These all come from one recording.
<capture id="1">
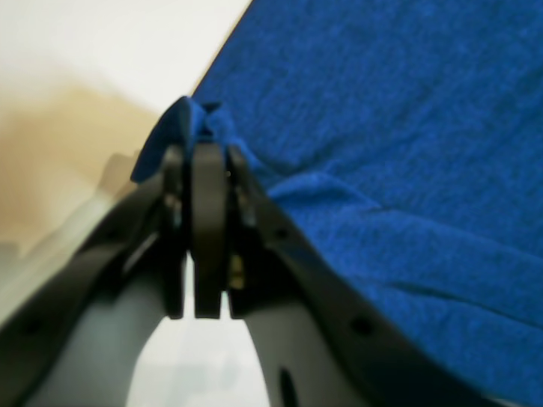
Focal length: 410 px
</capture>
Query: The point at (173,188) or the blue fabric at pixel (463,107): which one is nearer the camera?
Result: the point at (173,188)
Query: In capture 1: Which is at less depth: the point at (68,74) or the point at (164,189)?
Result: the point at (164,189)
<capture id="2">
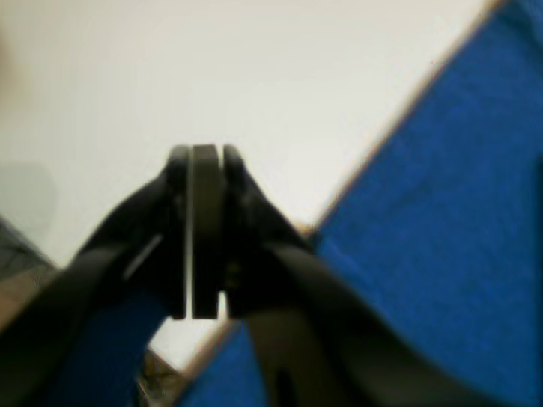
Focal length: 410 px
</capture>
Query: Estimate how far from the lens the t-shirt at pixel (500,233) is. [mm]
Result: approx. 294 mm
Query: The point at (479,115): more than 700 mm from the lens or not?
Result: no
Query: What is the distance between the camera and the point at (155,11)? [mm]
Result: approx. 231 mm
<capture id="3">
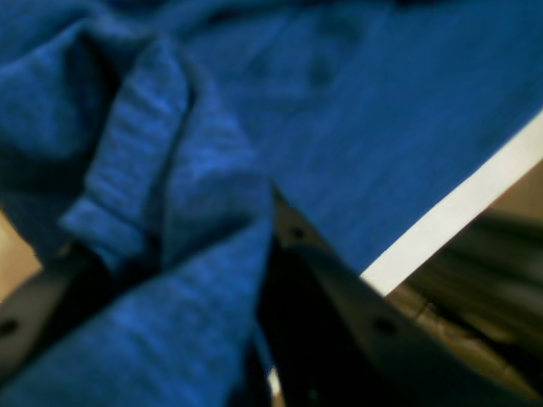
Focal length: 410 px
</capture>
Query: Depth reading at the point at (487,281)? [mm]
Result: approx. 275 mm
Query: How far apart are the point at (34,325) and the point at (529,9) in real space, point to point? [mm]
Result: approx. 211 mm
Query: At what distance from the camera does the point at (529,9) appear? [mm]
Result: approx. 182 mm
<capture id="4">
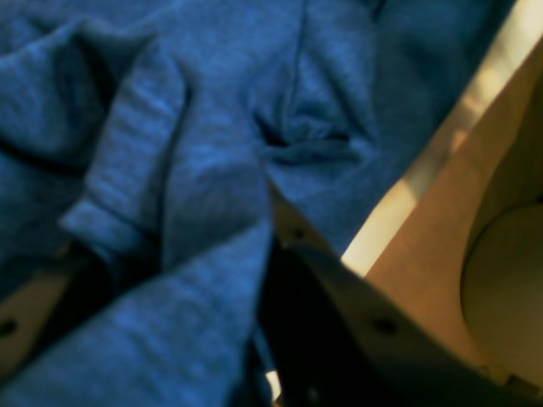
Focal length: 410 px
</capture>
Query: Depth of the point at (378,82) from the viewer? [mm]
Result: approx. 166 mm
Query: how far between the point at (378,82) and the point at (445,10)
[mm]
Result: approx. 42 mm
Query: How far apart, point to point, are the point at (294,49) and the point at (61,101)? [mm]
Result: approx. 83 mm
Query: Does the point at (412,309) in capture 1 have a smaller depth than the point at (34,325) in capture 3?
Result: no
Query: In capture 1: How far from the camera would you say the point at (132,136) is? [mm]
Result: approx. 183 mm
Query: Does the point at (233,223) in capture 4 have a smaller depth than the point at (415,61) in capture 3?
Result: yes
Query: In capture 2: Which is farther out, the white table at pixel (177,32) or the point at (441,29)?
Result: the point at (441,29)
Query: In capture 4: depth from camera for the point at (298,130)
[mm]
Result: approx. 151 mm
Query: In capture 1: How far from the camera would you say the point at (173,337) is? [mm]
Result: approx. 182 mm
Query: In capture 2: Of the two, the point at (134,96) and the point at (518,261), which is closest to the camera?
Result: the point at (134,96)
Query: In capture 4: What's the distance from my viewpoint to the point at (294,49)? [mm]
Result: approx. 148 mm
